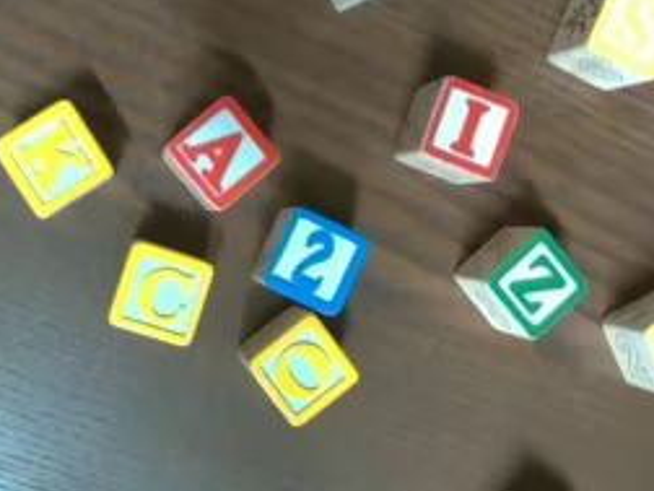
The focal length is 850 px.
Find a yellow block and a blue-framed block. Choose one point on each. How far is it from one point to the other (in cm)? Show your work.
Yellow block: pixel (53, 159), depth ≈ 28.3 cm
Blue-framed block: pixel (299, 289), depth ≈ 29.4 cm
Gap in the image plane ≈ 9.5 cm
Depth gap = 29.4 - 28.3 = 1.1 cm
Straight-line distance = √(gap in the image plane² + depth gap²) = √(9.5² + 1.1²) = 9.6 cm
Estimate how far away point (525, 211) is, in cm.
33.4
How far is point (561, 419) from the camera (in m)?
0.340
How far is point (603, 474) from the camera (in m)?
0.343
